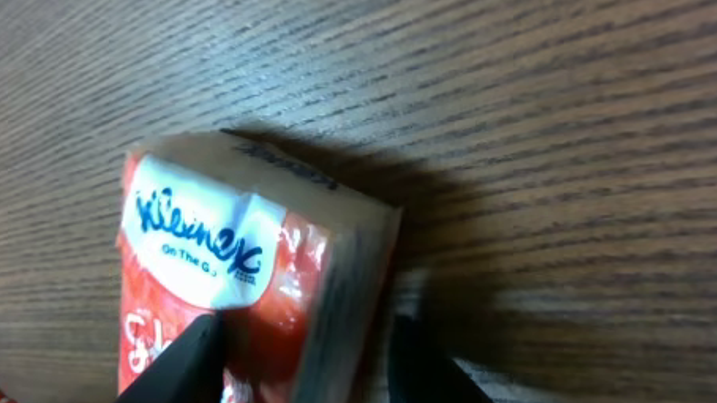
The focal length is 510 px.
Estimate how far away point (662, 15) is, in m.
0.072
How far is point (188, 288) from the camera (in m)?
0.099
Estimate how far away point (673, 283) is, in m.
0.076
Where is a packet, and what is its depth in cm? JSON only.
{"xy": [256, 244], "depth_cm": 8.8}
